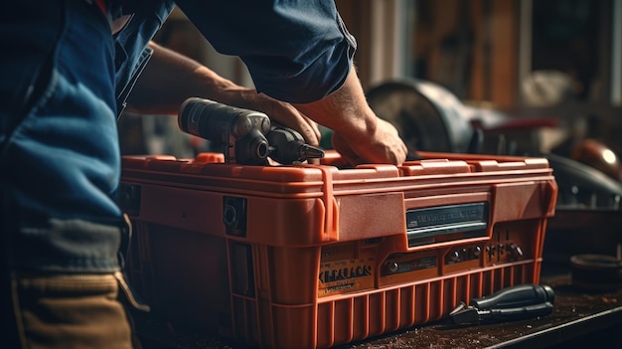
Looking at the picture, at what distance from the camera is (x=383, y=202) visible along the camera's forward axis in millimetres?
861

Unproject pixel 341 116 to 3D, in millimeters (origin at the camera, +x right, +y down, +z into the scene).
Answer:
(43, -83, 956)

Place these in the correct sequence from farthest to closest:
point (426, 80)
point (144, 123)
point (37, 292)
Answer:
point (426, 80)
point (144, 123)
point (37, 292)

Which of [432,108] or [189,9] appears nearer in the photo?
[189,9]

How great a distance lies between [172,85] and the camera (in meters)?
1.12

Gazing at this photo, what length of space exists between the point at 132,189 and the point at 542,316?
659 mm

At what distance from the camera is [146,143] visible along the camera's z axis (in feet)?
8.05

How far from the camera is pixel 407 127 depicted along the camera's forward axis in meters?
1.72

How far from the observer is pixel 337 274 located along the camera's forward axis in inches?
33.7

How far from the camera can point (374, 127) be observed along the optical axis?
3.31ft

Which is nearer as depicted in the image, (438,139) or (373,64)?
(438,139)

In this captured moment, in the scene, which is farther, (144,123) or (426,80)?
(426,80)

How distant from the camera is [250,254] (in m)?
0.84

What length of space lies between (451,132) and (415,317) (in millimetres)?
783

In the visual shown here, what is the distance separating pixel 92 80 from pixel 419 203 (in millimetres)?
465

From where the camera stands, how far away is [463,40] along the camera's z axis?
4148 mm

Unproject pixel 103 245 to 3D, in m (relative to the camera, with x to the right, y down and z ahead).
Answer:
(-0.20, 0.07, 0.66)

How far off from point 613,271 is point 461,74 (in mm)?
3136

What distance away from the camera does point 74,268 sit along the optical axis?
2.07 feet

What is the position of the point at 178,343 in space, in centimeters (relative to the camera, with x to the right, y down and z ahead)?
(-18, 23, 90)

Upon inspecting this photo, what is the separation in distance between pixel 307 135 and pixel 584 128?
2712 millimetres

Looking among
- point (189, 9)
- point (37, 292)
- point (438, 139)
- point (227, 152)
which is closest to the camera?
point (37, 292)

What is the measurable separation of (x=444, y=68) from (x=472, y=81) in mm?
198
